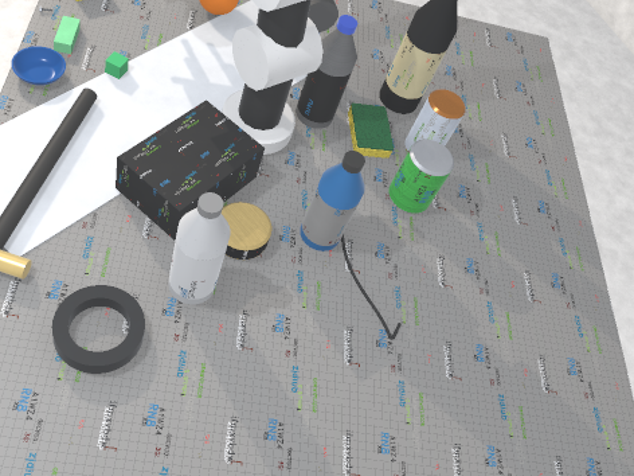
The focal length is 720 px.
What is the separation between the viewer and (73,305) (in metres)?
0.939

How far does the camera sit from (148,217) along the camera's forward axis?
106.4 centimetres

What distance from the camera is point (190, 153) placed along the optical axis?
3.455ft

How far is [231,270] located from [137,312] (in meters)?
0.157

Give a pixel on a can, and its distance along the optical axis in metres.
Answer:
[246,230], 1.057 metres

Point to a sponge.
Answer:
(370, 131)

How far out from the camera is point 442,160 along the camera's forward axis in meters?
1.131

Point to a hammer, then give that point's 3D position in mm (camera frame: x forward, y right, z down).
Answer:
(20, 201), at (998, -408, -51)

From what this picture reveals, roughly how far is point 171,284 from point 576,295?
2.164 ft

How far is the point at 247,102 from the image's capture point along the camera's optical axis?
1133 mm

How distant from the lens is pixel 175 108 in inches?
46.98

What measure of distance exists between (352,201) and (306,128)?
11.01 inches

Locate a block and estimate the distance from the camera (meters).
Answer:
(66, 34), 1.197 meters

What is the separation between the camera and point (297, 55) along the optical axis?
3.426ft

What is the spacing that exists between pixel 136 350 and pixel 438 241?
1.689 feet

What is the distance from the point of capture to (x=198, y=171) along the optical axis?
3.410 ft

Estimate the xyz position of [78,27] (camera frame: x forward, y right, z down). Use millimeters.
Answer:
(1223, -407, -359)

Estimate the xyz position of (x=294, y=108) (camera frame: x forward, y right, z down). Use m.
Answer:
(1.266, -0.039, -0.228)
